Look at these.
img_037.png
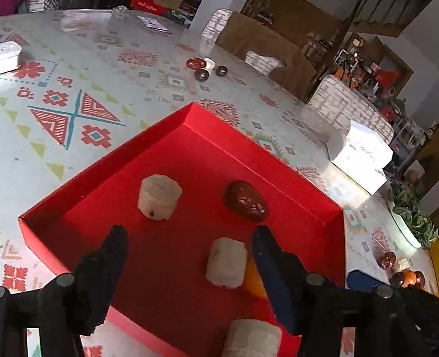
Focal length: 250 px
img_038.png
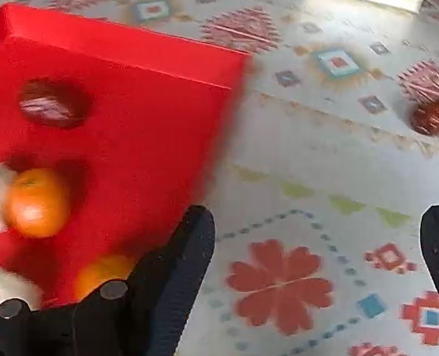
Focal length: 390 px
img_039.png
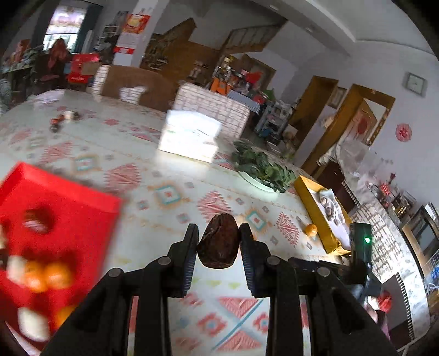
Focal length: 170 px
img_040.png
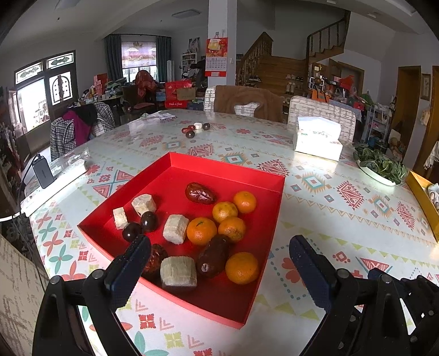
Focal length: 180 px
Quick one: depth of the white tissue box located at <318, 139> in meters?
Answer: Approximately 0.407 m.
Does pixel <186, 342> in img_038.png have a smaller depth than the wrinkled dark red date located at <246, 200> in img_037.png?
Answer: Yep.
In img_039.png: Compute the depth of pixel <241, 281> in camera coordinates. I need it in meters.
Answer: Approximately 0.217 m.
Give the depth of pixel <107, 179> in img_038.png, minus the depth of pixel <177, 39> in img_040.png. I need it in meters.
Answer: -4.818 m.
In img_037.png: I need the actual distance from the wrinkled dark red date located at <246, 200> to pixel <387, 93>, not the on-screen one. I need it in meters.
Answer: Approximately 3.199 m.
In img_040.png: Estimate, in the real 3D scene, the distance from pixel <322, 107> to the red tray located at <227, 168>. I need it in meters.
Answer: Approximately 0.809 m.
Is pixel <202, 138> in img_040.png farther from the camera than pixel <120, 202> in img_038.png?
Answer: Yep.
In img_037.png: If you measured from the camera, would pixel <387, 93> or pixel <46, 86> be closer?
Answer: Pixel <46, 86>.
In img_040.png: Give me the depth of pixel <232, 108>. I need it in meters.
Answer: Approximately 0.953 m.
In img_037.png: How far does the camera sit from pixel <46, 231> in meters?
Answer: Approximately 0.134 m.
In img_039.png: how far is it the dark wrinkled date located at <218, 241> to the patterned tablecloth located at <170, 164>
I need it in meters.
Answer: Approximately 0.298 m.
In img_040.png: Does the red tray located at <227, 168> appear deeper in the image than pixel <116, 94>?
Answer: Nope.
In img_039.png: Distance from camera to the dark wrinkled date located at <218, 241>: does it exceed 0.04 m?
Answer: Yep.
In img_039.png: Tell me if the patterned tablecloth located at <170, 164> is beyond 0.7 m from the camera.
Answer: Nope.
